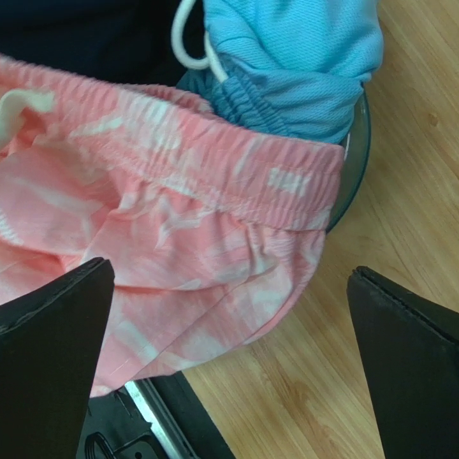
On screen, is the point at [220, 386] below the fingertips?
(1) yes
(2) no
1
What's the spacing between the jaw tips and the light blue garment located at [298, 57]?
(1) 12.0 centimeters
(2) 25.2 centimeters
1
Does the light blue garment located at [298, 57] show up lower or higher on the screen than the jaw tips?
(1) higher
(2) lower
1
